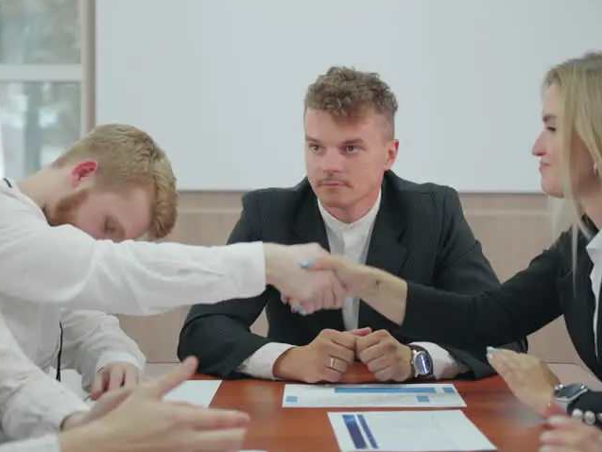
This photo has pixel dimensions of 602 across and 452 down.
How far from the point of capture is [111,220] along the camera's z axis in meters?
2.27

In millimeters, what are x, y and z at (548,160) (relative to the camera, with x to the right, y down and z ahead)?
(552, -146, 2100)

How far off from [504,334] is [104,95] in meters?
2.41

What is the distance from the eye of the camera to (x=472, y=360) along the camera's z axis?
231cm

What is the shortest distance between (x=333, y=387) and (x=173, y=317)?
2.14 m

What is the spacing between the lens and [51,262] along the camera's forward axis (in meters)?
1.97

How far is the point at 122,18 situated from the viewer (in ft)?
13.5

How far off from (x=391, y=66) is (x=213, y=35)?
78cm

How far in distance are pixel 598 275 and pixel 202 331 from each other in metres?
1.02

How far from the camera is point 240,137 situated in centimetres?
413

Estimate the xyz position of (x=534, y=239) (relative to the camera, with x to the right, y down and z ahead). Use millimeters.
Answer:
(1009, 59, 4075)

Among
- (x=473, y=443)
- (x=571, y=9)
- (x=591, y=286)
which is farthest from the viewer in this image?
(x=571, y=9)

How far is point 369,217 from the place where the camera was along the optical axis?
2932 mm

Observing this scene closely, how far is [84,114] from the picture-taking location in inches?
163

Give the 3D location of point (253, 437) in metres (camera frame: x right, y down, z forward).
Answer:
(-0.08, 0.36, 1.64)

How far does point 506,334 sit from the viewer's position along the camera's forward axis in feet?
7.59

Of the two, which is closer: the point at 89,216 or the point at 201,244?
the point at 89,216

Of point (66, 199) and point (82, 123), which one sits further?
point (82, 123)

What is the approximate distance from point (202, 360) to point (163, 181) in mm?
458

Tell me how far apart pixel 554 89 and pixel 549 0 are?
2212 millimetres

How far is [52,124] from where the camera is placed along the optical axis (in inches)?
183

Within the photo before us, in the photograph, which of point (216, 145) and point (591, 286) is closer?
point (591, 286)

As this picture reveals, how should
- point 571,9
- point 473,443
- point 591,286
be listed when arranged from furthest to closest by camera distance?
point 571,9 → point 591,286 → point 473,443
